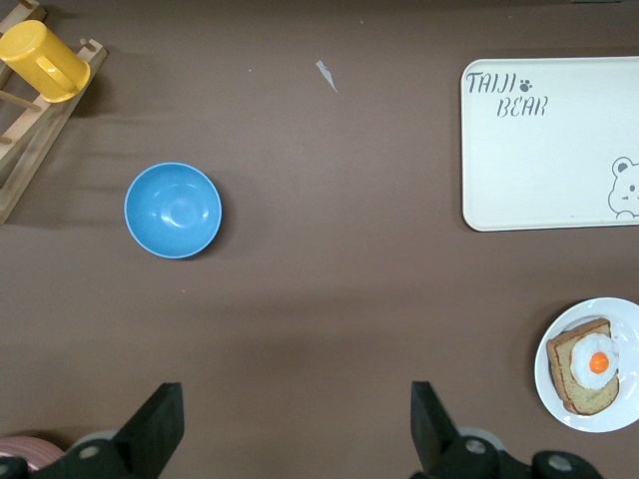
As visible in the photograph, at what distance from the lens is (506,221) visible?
0.618 meters

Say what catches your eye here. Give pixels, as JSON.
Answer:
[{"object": "white plate", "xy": [627, 321]}]

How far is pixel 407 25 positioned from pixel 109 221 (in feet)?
1.799

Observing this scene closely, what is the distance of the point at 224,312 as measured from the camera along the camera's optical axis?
60.7 cm

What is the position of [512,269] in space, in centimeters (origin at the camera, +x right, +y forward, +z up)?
(30.9, 62.8, -4.2)

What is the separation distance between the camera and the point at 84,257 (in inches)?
23.23

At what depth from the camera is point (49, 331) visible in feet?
1.952

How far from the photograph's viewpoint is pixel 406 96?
59.9cm

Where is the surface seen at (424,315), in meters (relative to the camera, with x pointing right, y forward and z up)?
(0.165, 0.625, -0.116)

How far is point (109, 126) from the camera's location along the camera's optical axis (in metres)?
0.578

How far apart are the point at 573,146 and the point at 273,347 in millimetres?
578

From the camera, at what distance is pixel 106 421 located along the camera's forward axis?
2.001 feet

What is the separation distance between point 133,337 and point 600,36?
87.5 centimetres

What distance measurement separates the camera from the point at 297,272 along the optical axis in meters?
0.609

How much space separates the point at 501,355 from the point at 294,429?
363 millimetres
